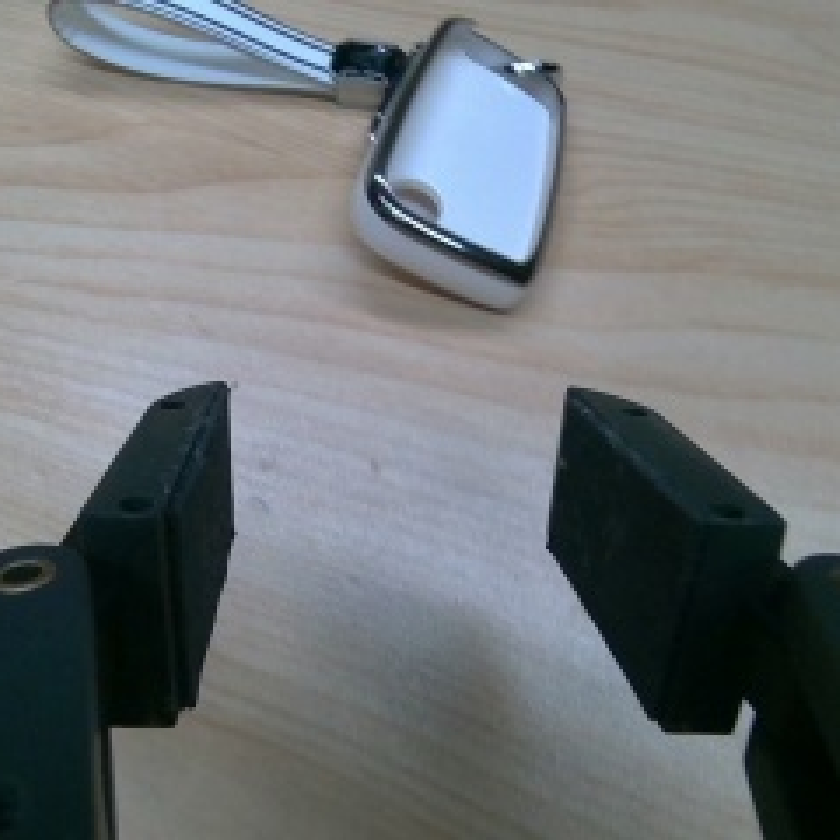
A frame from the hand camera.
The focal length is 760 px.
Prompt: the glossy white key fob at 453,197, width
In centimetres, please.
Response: 4.0 centimetres

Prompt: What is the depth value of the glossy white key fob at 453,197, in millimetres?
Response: 151 millimetres

